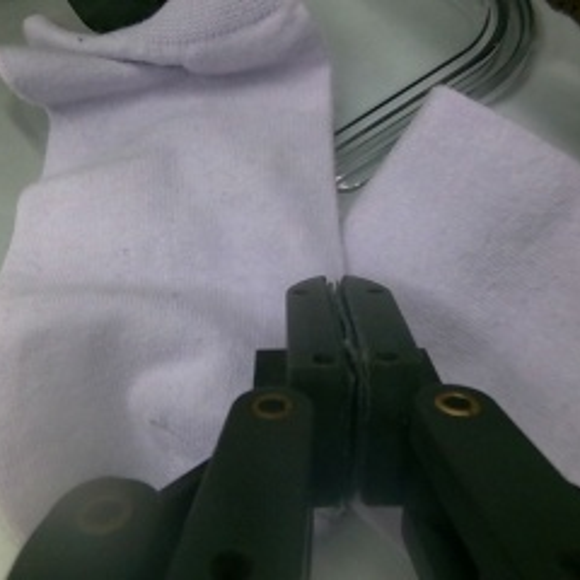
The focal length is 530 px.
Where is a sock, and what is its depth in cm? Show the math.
Position in the image: (177, 223)
Edges: (3, 267), (341, 267)
Apparent size = 341 - 3 = 338 px
Physical size ~ 7.1 cm
Distance = focal length * physical size / apparent size = 530 * 7.1 / 338 = 11.1 cm
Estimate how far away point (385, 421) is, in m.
0.071
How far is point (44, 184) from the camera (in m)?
0.122
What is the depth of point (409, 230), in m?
0.098
